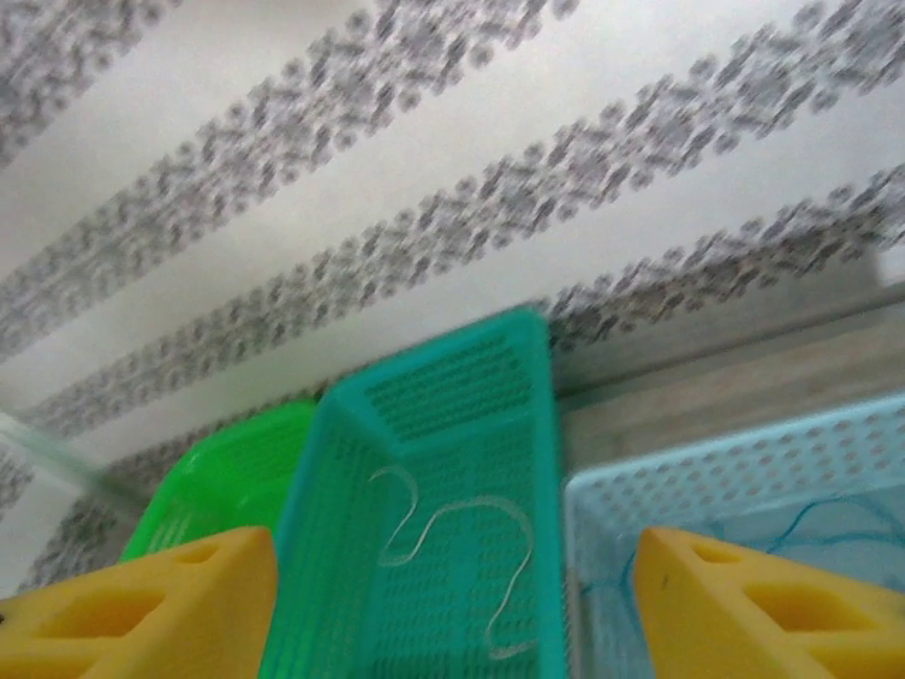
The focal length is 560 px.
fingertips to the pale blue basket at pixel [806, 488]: 36 cm
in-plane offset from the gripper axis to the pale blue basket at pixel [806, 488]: right by 23 cm, then down by 17 cm
